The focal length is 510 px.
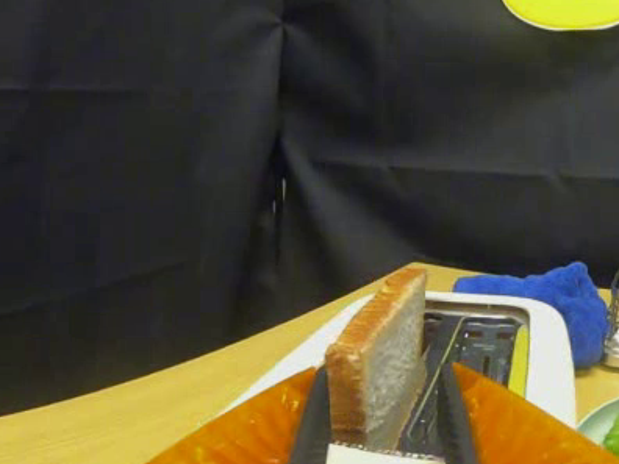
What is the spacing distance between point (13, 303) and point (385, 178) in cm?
69.1

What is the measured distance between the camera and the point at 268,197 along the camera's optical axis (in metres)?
1.093

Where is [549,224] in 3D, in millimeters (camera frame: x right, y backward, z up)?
(381, -755, 7)

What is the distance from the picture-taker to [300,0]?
0.963 metres

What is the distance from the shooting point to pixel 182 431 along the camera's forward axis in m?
0.404

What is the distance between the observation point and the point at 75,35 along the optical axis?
0.680 m

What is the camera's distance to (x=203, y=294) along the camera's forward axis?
971mm

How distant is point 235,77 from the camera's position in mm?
938

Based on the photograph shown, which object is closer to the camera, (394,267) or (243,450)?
(243,450)

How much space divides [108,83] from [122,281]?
1.221 ft

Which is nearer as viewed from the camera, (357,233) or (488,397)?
(488,397)

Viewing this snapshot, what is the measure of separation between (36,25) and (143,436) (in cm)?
64.2

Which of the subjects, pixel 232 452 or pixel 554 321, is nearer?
pixel 232 452

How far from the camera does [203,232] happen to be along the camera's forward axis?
0.951m

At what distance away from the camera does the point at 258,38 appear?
96.1cm

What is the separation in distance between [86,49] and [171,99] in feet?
0.624

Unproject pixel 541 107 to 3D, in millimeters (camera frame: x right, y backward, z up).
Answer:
(366, -728, 223)

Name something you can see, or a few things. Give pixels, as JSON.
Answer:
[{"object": "bread slice", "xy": [375, 361]}]
